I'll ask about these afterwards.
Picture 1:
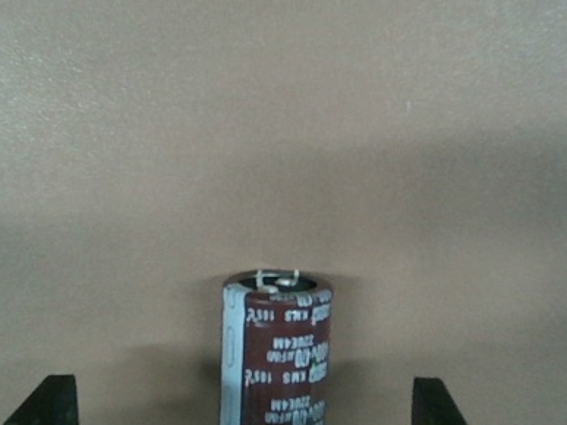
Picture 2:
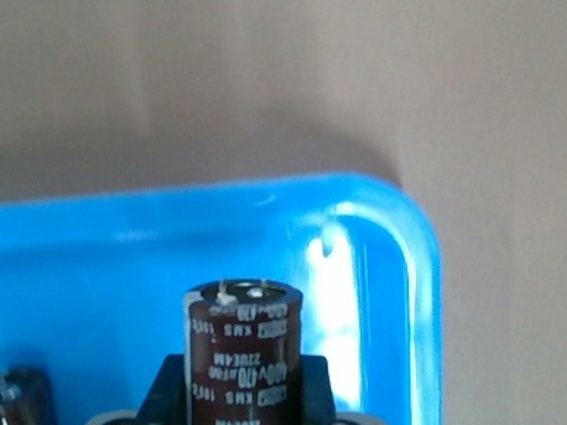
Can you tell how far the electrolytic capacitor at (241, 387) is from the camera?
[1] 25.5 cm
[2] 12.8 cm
2
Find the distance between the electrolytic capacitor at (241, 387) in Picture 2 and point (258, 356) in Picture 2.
0.8 cm
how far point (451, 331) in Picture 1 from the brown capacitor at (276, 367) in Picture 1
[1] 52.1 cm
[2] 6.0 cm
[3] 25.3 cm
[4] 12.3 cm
2
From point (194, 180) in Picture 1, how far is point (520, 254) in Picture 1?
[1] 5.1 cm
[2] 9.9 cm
2
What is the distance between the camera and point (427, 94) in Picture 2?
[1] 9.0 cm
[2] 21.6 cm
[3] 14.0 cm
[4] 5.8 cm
2
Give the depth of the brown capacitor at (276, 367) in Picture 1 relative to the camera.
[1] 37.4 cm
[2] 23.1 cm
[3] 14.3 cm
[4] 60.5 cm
3
